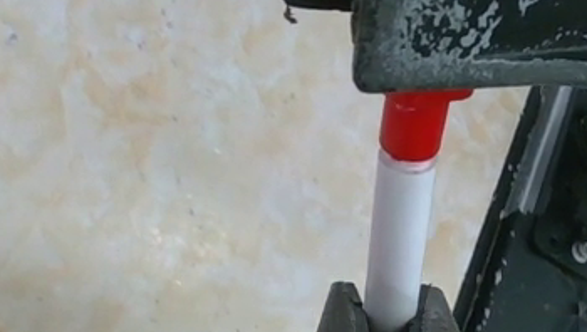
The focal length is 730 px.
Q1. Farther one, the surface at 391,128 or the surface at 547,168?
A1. the surface at 547,168

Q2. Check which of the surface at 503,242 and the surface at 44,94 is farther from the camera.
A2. the surface at 503,242

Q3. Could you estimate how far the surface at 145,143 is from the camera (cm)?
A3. about 38.2 centimetres

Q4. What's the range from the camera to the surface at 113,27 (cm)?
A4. about 39.7 centimetres

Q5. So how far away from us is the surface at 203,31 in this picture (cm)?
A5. about 41.4 centimetres

